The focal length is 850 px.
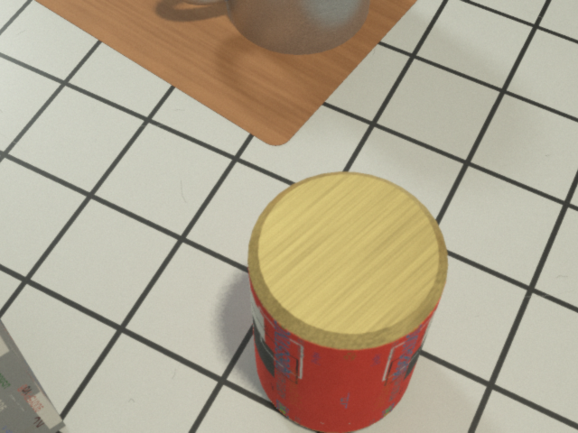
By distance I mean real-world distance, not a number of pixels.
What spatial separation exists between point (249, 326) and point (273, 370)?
66mm

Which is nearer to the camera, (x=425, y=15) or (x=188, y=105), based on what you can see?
(x=188, y=105)

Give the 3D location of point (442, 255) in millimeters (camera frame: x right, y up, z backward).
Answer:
(56, -14, -311)

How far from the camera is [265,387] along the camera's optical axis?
1.256 ft

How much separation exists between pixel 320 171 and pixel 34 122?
0.531 feet

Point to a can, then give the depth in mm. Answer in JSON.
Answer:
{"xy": [342, 297], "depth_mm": 300}

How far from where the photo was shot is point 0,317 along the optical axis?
41.5cm

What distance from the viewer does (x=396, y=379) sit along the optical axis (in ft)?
1.124

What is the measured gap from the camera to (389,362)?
31.5cm

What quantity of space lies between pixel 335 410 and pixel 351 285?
0.077 metres

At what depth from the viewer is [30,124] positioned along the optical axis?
1.557 ft

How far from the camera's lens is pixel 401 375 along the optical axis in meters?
0.343

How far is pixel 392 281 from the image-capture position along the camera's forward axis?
11.95 inches

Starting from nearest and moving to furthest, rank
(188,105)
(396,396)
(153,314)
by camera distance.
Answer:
1. (396,396)
2. (153,314)
3. (188,105)

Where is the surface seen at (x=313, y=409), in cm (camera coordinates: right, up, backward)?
(1.0, -8.1, -35.7)

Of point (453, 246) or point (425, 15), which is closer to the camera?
point (453, 246)

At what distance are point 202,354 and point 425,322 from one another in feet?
0.451

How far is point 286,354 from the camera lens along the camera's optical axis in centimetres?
31.9
